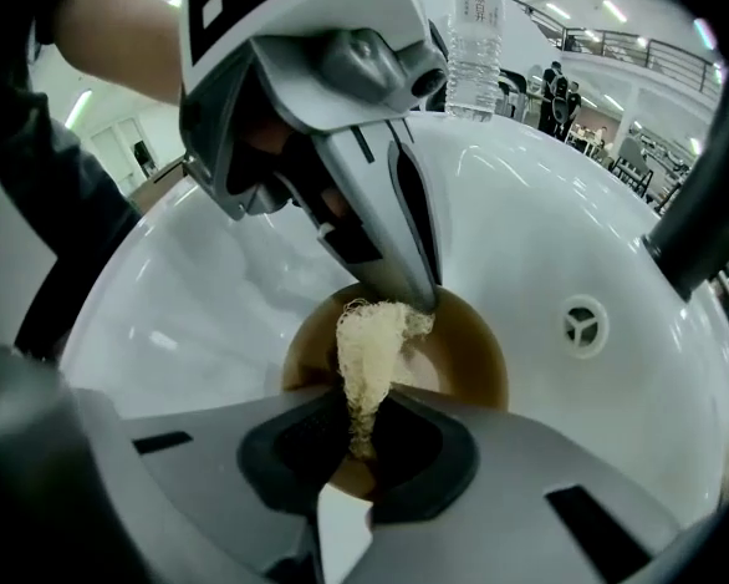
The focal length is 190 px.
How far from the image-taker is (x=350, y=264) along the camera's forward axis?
8.6 centimetres

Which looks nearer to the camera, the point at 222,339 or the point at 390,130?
the point at 390,130

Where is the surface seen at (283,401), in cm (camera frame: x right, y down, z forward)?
(-3.8, 5.2, 7.7)

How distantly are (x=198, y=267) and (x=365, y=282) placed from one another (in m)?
0.19

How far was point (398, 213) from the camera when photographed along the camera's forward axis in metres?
0.07

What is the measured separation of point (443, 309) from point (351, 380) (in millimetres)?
69

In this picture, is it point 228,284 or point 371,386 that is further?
point 228,284

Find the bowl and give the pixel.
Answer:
(478, 356)

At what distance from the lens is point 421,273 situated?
89 mm

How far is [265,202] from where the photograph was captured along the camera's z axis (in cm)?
8.9

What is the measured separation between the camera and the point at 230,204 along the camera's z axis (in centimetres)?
9.3

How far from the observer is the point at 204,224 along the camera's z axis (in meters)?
0.17

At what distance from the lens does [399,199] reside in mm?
75

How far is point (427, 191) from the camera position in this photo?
9.8 centimetres

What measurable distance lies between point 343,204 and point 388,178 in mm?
22

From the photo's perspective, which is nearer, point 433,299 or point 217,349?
point 433,299

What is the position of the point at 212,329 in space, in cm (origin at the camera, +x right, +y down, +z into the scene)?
(-15.2, 3.8, 15.6)

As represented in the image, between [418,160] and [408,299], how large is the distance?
0.08 meters
